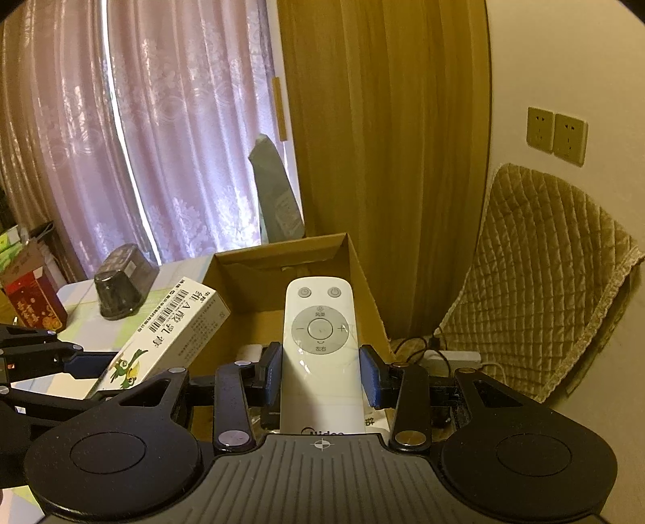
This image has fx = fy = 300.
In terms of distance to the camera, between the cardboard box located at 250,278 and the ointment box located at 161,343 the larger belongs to the cardboard box.
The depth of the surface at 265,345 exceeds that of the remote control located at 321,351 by 12 inches.
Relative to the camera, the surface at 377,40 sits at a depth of 19 inches.
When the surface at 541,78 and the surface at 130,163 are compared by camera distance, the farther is the surface at 130,163.
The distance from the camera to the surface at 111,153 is 46 inches.
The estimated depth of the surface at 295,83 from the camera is 20 inches.
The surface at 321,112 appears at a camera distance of 22 inches.
